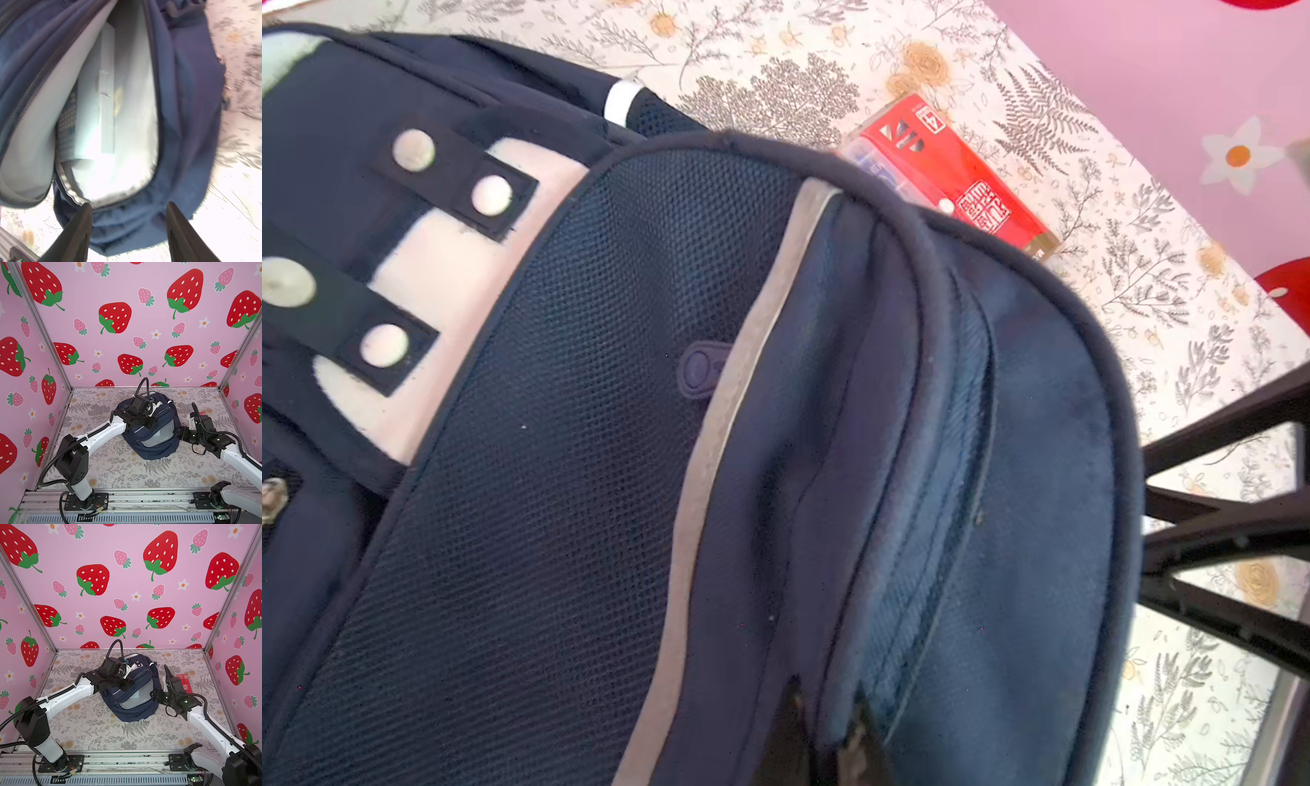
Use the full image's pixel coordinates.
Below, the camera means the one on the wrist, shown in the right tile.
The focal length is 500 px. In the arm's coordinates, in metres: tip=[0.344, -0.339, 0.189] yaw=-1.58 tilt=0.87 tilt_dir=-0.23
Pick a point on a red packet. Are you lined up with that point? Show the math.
Red packet: at (951, 176)
Going straight down, the gripper lands at: (821, 704)
Gap right in the image ≈ 0.146 m
Gap up in the image ≈ 0.313 m
Image right, in the arm's axes = (cos(yaw), sin(yaw)) = (cos(-1.58), sin(-1.58)) = (-0.009, -1.000)
Image up, in the arm's axes = (-sin(yaw), cos(yaw)) = (1.000, -0.009)
Move = gap right × image right + gap up × image up = 0.146 × (-0.009, -1.000) + 0.313 × (1.000, -0.009) = (0.312, -0.149) m
New position = tip + move = (0.344, -0.339) + (0.312, -0.149) = (0.656, -0.488) m
Distance to move = √(0.312² + (-0.149)²) = 0.346 m
Lined up (within 0.02 m)? 0.346 ≥ 0.02, so no
